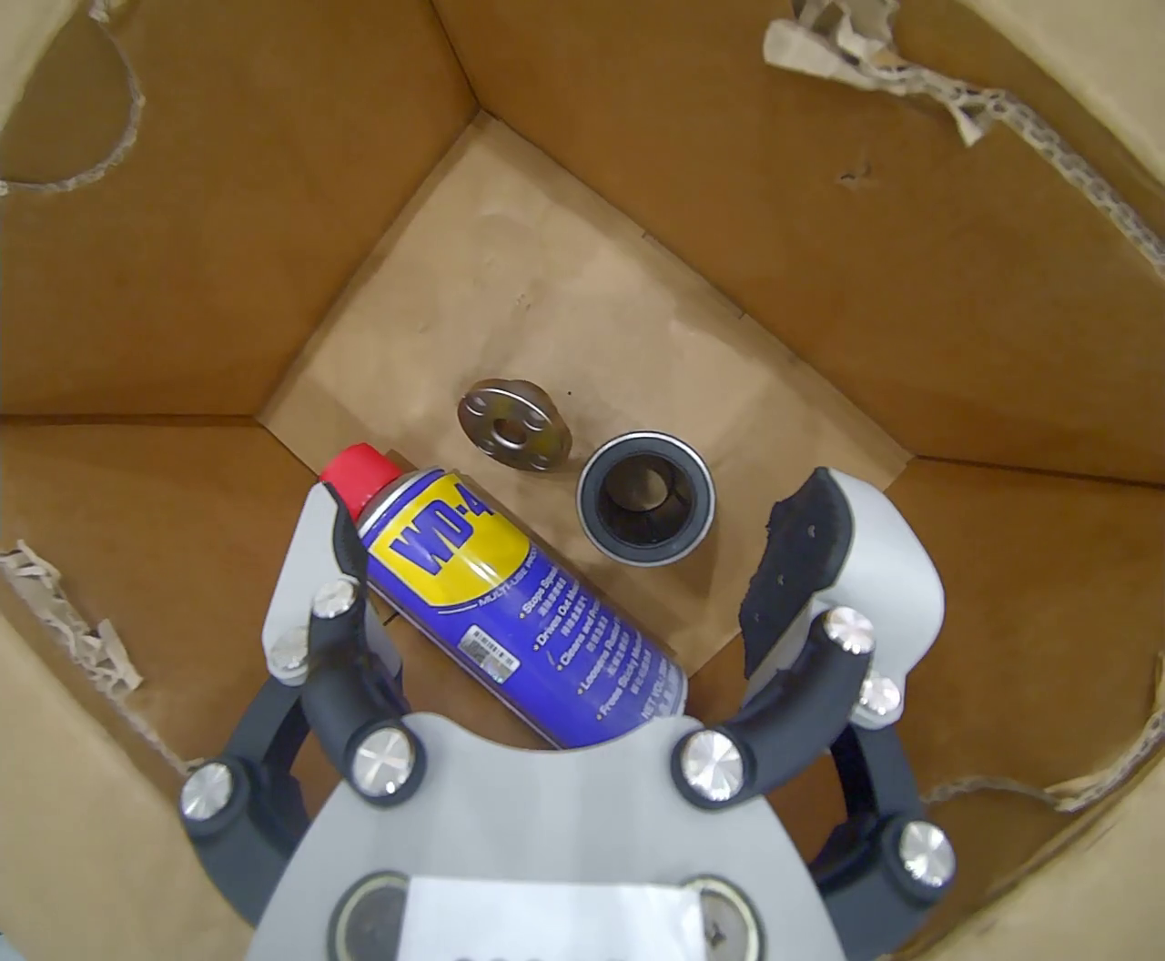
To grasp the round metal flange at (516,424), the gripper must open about 5.7 cm.
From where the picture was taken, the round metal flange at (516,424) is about 20.5 cm away.
